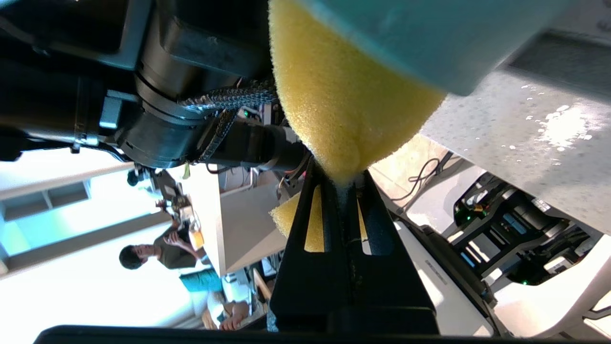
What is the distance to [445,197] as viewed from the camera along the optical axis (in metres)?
1.071

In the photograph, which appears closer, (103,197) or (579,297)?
(579,297)

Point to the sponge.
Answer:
(343, 95)

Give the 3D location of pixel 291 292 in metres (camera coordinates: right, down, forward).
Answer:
(-0.004, 0.031, 0.080)

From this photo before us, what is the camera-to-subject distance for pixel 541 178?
0.925 ft

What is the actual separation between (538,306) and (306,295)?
1.119 m

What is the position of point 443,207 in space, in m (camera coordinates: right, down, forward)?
(0.488, 0.122, 1.089)

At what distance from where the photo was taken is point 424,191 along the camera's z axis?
44.55 inches

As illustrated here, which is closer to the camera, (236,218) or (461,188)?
(461,188)

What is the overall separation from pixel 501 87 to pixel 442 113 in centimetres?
6.7

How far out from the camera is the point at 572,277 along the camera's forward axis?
808 millimetres

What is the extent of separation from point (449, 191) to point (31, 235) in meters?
4.895

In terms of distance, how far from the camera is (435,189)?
1.090m

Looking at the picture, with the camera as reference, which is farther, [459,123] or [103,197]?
[103,197]

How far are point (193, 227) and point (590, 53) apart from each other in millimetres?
1825

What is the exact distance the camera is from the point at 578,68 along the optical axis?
0.815 ft

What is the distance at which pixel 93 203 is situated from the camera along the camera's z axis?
441.5cm

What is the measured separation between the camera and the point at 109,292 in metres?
3.844
